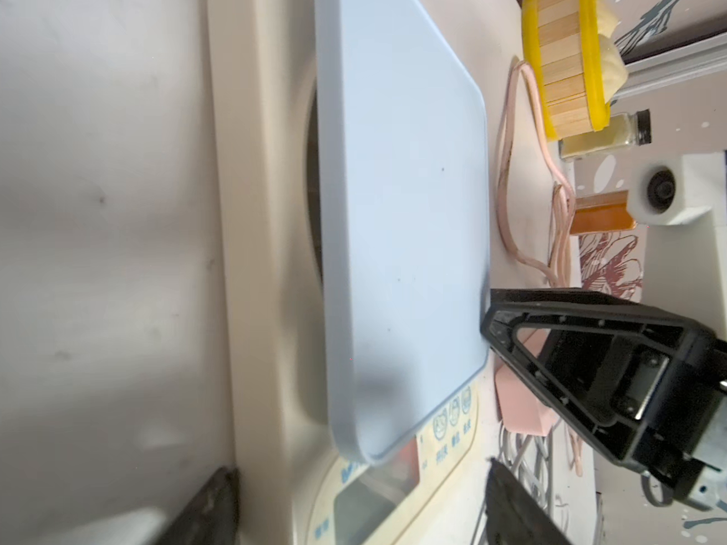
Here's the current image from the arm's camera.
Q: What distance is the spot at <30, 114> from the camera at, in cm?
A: 6.6
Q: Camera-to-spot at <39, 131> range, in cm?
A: 6.7
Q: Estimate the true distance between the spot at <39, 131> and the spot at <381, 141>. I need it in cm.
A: 7.3
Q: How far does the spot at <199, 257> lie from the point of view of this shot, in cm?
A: 9.1
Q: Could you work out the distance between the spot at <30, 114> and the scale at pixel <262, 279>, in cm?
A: 5.0
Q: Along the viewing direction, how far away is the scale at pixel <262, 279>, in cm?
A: 8.6
